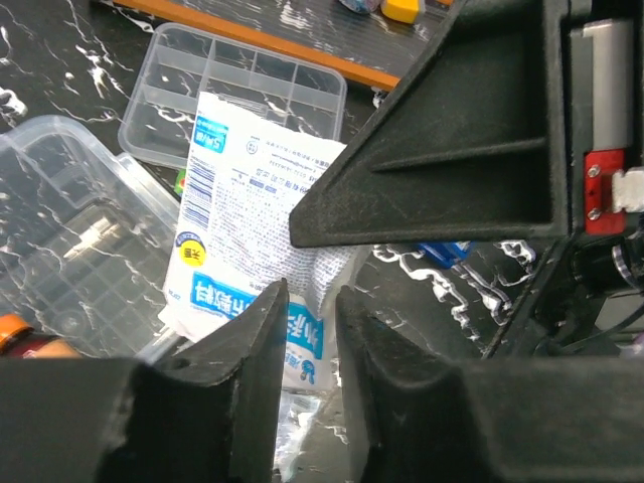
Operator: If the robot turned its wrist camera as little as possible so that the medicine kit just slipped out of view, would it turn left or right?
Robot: right
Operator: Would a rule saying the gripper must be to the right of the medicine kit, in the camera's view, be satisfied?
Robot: yes
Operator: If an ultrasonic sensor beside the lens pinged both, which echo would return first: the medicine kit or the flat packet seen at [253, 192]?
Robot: the flat packet
